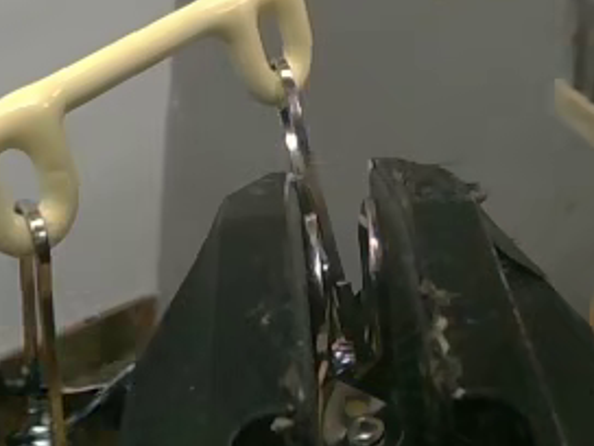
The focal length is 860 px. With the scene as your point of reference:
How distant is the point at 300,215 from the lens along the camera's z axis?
0.095 metres

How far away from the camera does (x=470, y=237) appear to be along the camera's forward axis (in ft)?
0.273

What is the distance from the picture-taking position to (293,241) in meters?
0.087

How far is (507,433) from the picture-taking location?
0.068 m

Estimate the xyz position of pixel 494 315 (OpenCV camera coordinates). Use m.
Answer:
(0.017, 0.008, 0.074)

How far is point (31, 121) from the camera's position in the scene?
0.318 feet

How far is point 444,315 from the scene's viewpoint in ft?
0.243

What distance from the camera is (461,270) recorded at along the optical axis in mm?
79

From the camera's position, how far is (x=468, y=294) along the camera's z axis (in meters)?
0.076

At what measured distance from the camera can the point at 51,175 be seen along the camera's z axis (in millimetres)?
101
